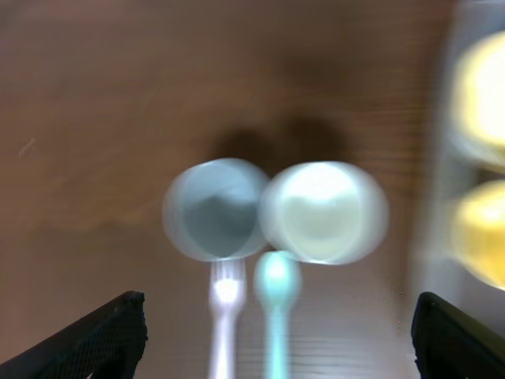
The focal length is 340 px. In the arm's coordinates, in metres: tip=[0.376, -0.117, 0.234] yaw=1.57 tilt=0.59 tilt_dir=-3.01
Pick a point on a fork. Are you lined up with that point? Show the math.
Fork: pixel (227, 270)
Spot straight below the gripper: (292, 256)
Error right in the picture ≈ -0.063 m
Error up in the picture ≈ -0.014 m
Picture right, in the arm's axes = (cos(yaw), sin(yaw)) = (cos(1.57), sin(1.57)) = (0.001, 1.000)
Picture up, in the arm's axes = (-sin(yaw), cos(yaw)) = (-1.000, 0.001)
Move = error right × picture right + error up × picture up = -0.063 × (0.001, 1.000) + (-0.014) × (-1.000, 0.001) = (0.014, -0.063) m
New position = tip + move = (0.376, -0.117) + (0.014, -0.063) = (0.390, -0.180) m
Length of the move = √(0.014² + (-0.063)²) = 0.065 m
Lined up (within 0.02 m)? 0.065 ≥ 0.02, so no
